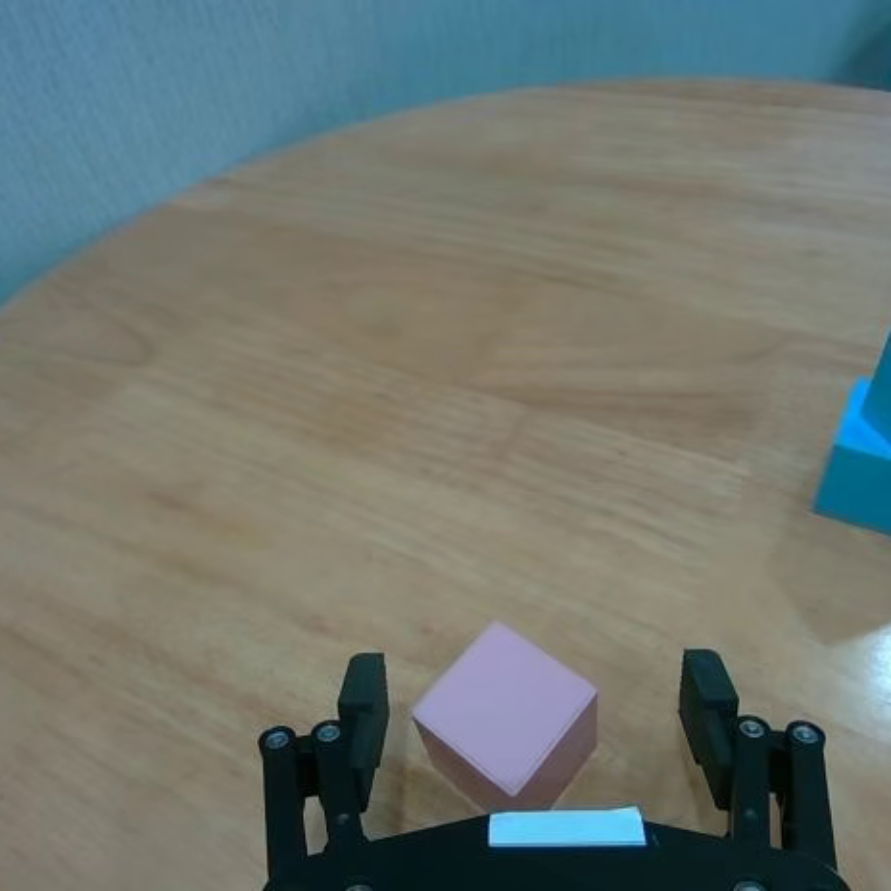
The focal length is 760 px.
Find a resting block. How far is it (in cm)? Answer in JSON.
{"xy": [505, 721], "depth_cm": 16.2}
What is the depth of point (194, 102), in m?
0.42
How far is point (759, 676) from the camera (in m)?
0.20
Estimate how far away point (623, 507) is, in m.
0.24
